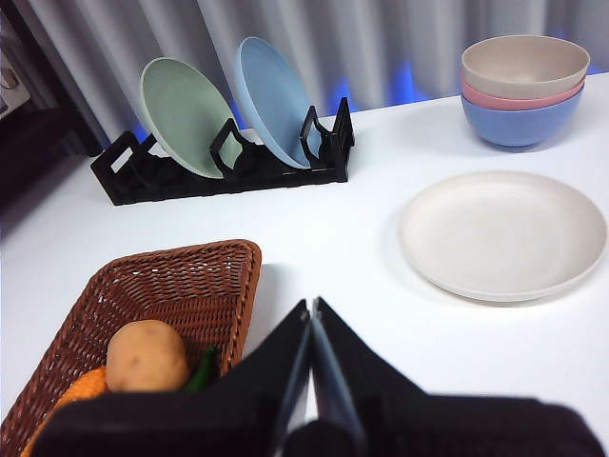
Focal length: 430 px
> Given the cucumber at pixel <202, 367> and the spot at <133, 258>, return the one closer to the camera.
cucumber at pixel <202, 367>
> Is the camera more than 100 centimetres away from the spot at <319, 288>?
no
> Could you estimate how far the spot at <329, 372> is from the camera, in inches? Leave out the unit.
3.8
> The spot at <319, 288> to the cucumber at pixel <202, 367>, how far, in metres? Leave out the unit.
0.148
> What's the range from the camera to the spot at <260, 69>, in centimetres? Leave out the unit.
62.1
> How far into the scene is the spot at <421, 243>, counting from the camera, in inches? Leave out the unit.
18.8
